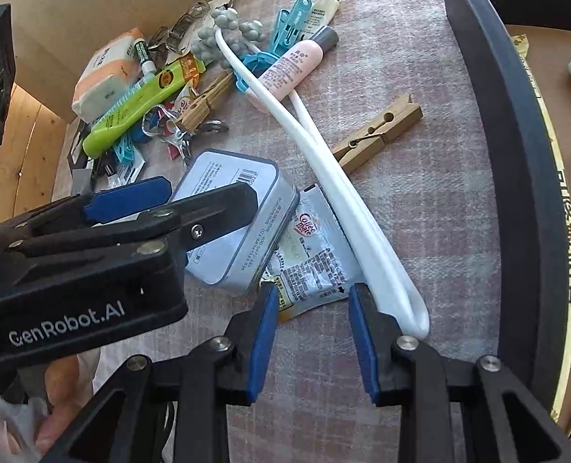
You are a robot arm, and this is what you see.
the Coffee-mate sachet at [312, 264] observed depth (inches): 5
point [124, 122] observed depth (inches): 9
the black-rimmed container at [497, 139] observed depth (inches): 3
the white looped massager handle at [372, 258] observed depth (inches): 4
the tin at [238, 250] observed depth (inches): 5
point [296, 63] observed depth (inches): 6
